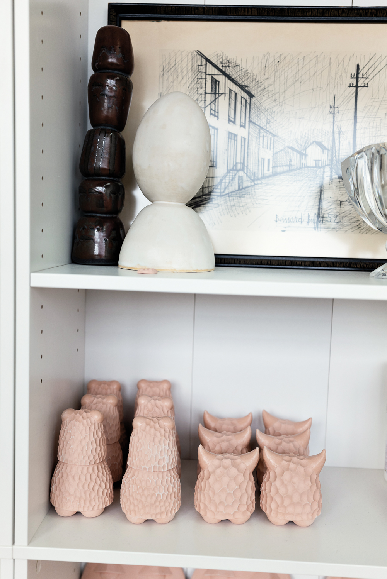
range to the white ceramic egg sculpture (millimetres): 876
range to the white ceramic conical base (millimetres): 847
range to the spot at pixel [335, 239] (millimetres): 990
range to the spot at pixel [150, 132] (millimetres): 857
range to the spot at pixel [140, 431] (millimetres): 831
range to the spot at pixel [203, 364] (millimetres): 1038
